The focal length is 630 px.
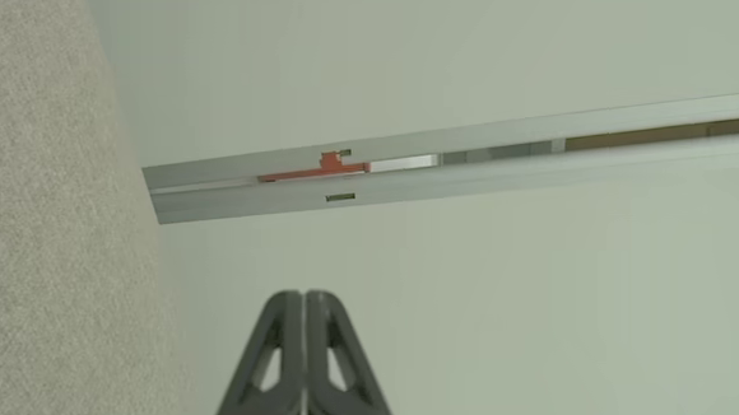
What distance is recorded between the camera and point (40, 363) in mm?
244

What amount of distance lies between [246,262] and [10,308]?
0.56 meters

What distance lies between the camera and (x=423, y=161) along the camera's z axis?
75.8 cm

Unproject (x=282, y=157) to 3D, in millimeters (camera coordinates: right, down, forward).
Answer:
(-103, -60, 741)

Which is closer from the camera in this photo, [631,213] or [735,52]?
[735,52]

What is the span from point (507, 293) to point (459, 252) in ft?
0.30

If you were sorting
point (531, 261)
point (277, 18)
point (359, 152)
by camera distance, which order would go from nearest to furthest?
1. point (277, 18)
2. point (359, 152)
3. point (531, 261)

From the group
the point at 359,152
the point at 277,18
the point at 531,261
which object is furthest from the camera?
the point at 531,261

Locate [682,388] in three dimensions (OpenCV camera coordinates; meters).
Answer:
(0.442, 0.259, 0.920)

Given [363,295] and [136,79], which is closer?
[136,79]

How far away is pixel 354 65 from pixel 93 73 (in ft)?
1.27

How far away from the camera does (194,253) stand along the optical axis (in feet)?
2.57

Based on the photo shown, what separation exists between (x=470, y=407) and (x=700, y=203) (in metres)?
0.40

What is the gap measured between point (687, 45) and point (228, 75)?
48.6cm

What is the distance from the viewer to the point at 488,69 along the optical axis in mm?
713

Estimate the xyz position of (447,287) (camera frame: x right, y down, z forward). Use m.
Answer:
(0.101, 0.104, 0.824)

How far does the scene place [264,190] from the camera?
29.82 inches

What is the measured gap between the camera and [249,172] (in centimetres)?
74.7

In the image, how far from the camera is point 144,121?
711mm

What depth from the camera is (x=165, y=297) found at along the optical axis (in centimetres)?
41.3

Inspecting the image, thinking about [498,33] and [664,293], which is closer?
[498,33]

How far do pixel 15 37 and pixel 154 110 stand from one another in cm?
45.0

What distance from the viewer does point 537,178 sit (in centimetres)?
76.9
